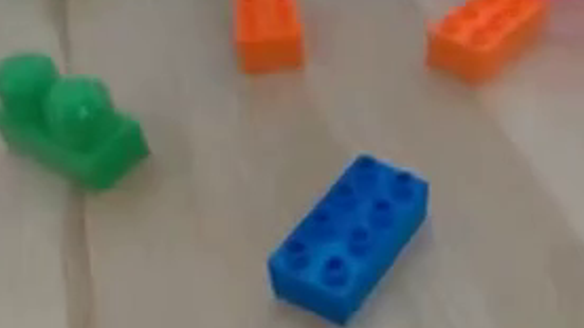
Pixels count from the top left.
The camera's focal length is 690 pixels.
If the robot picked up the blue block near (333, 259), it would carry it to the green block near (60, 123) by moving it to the left in the frame.
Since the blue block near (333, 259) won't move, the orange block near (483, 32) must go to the left in the image to meet it.
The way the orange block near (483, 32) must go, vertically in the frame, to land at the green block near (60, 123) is down.
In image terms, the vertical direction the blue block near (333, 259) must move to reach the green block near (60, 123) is up.
